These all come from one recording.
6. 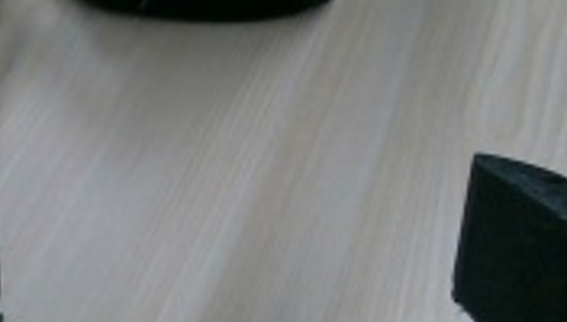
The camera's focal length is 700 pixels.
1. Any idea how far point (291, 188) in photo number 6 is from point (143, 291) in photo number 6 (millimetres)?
56 mm
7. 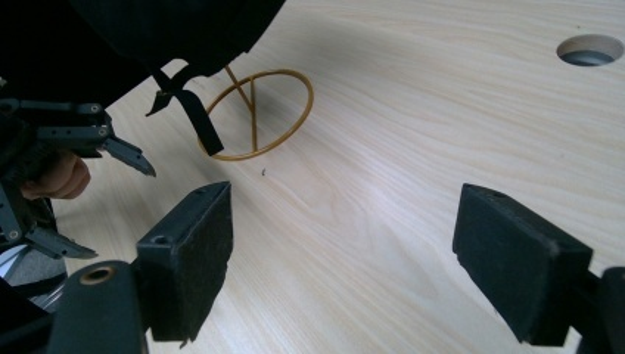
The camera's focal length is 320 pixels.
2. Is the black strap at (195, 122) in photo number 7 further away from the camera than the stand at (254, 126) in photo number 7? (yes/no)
no
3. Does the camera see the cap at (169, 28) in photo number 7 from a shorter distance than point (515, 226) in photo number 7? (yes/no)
no
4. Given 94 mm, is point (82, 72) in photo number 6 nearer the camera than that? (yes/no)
no
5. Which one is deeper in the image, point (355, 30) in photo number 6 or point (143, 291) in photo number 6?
Point (355, 30) in photo number 6 is further away.
